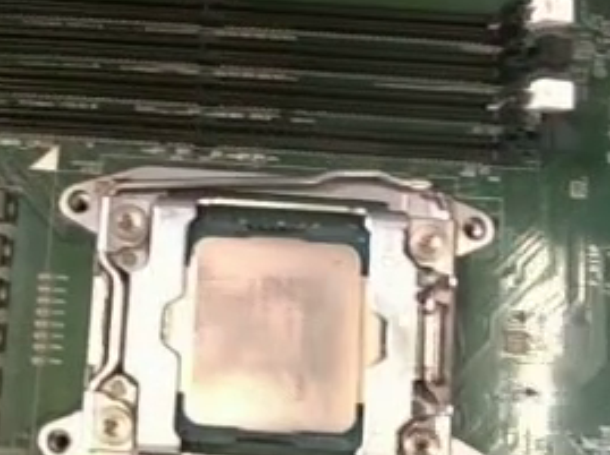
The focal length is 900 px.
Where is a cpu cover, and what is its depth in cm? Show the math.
Pixel: (134, 336)
Endpoints: (89, 333), (452, 342)
Span in the image = √((452 − 89)² + (342 − 333)²) = 363 px
True span ≈ 8.3 cm
Distance = focal length × true span ÷ span in the image = 900 × 8.3 ÷ 363 = 20.6 cm
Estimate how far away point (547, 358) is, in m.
0.209
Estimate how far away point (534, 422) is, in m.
0.207
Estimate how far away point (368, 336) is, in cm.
20.3
